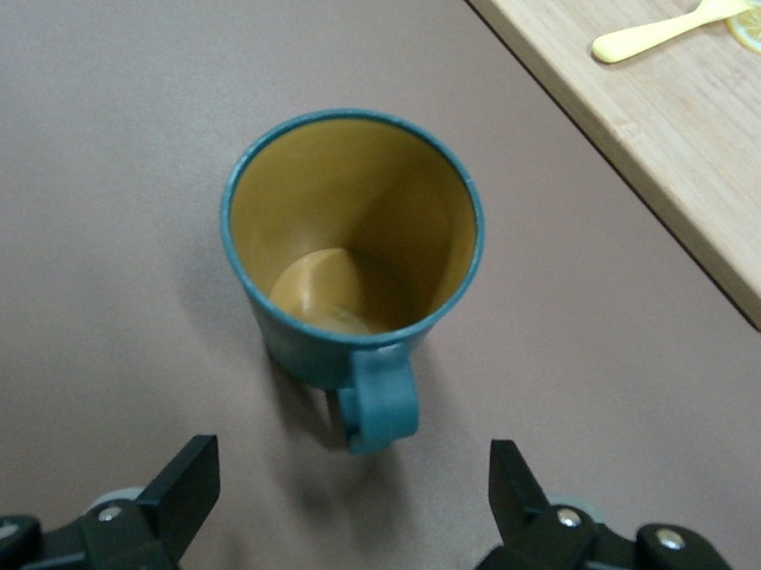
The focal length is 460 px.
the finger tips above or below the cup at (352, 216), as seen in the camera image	below
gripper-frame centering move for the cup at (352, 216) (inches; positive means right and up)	(-0.2, 3.6)
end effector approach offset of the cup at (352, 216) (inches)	2.4
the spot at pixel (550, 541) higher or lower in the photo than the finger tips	lower
